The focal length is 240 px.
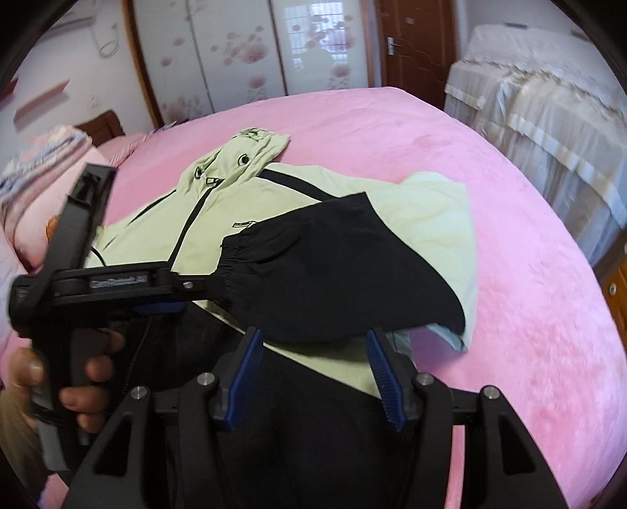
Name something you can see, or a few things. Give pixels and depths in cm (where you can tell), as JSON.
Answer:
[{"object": "sleeve", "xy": [333, 274], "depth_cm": 21.5}, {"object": "brown door", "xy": [412, 39]}]

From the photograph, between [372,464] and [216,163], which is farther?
[216,163]

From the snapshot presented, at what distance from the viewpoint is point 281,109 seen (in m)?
0.873

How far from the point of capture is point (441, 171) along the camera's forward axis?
13.87 inches

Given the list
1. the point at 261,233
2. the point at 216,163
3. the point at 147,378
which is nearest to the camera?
the point at 147,378

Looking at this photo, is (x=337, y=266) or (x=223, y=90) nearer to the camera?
(x=337, y=266)

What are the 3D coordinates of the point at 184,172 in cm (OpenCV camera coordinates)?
(-29.8, -22.3, 46.3)

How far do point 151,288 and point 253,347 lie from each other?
11.4 centimetres

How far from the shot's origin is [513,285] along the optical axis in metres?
0.197

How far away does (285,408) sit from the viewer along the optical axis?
162 millimetres

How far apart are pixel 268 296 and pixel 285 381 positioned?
0.280 feet

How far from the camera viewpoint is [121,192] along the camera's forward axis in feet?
1.953

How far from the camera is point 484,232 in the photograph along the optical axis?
0.249m

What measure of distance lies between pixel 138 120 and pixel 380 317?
262.9 centimetres

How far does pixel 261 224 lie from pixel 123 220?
40.9 cm

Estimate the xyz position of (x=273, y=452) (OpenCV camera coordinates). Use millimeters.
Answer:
(-31, 138, 139)

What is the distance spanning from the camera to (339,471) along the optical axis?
0.126 metres

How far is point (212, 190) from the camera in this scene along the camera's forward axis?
0.402 metres
